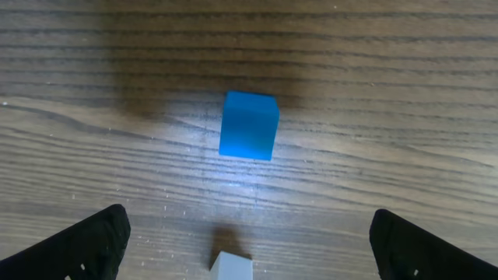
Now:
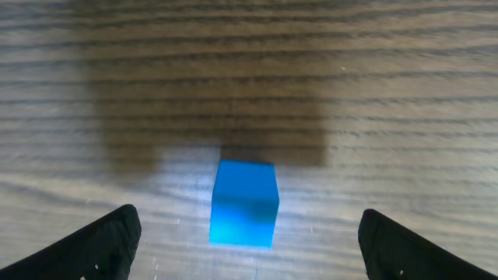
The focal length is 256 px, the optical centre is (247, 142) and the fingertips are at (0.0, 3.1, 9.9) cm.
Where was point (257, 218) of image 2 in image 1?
[259, 133]
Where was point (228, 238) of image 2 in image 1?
[236, 148]
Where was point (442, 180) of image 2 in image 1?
[417, 115]
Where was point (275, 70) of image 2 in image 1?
[278, 7]
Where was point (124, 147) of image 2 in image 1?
[145, 77]
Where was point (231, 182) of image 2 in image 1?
[239, 102]
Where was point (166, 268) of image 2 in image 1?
[176, 196]
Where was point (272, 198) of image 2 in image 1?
[274, 114]
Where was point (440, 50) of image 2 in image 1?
out of view
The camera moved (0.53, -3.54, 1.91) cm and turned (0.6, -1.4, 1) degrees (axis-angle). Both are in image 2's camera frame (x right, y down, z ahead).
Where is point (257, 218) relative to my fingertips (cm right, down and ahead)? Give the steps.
Same point in image 1: (259, 133)
Lens distortion: small
Corrected for the turn = (259, 133) rotated by (-0.6, 1.4, -1) degrees = (265, 135)
Parallax in y = 135 - 218 = -83 px
Pixels from centre = 135 - 142 = -7 px
Depth = (focal length * move down - pixels from centre * move ahead) / parallax = (256 * (-3.54) - (-7) * 1.91) / (-83) = (-906.24 - (-13.37)) / (-83) = -892.87 / (-83) = 10.8 cm
Right of the camera = (x - centre x) * depth / focal length = (257 - 247) * 10.8 / 256 = 0.4 cm
Down from the camera = (y - centre y) * depth / focal length = (218 - 142) * 10.8 / 256 = 3.2 cm
From the fingertips = (right, down, depth) - fingertips = (0.4, 3.2, 10.8) - (0.0, 3.1, 9.9) = (0.4, 0.1, 0.9) cm
Would the fingertips close on that exact spot? maybe
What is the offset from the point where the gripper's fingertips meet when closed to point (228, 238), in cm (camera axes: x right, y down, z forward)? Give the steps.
Same point in image 1: (236, 148)
Lens distortion: small
Corrected for the turn = (236, 148) rotated by (-0.6, 1.4, -1) degrees = (242, 151)
Parallax in y = 151 - 238 = -87 px
Pixels from centre = 151 - 142 = 9 px
Depth = (focal length * move down - pixels from centre * move ahead) / parallax = (256 * (-3.54) - 9 * 1.91) / (-87) = (-906.24 - 17.19) / (-87) = -923.43 / (-87) = 10.6 cm
Right of the camera = (x - centre x) * depth / focal length = (228 - 247) * 10.6 / 256 = -0.8 cm
Down from the camera = (y - centre y) * depth / focal length = (238 - 142) * 10.6 / 256 = 4.0 cm
From the fingertips = (right, down, depth) - fingertips = (-0.8, 4.0, 10.6) - (0.0, 3.1, 9.9) = (-0.8, 0.9, 0.7) cm
Would the fingertips close on that exact spot? maybe
